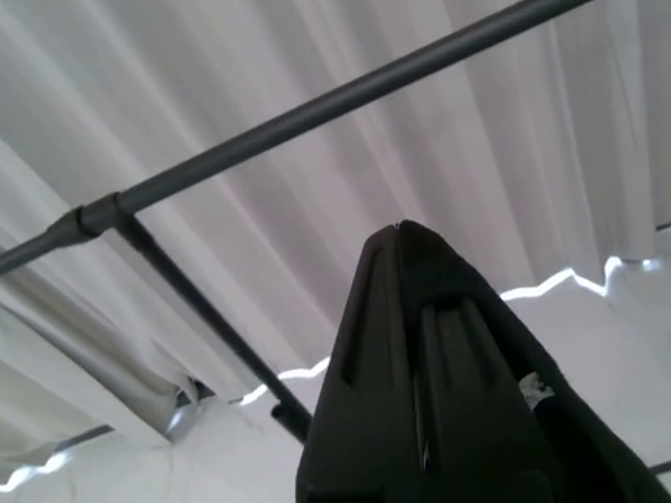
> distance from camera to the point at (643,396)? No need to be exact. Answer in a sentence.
The estimated depth of the point at (643,396) from the camera is 117 centimeters.
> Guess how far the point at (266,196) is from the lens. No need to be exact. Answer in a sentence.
Looking through the camera, the point at (266,196) is about 134 centimeters away.
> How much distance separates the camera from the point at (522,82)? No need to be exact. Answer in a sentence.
The estimated depth of the point at (522,82) from the camera is 115 centimeters.
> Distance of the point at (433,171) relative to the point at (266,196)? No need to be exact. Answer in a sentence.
The segment joining the point at (266,196) and the point at (433,171) has a length of 47 centimeters.
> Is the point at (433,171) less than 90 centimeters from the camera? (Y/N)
N
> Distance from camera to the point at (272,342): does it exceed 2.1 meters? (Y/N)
N
